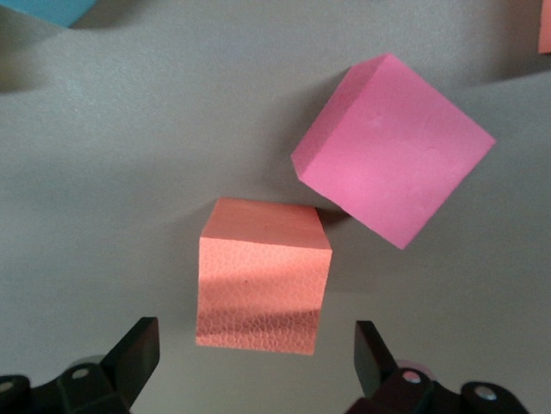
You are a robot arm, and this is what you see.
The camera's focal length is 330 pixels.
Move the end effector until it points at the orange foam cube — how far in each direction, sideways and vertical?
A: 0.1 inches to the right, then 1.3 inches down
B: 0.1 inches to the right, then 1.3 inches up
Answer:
B
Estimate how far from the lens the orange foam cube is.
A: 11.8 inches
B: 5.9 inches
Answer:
B
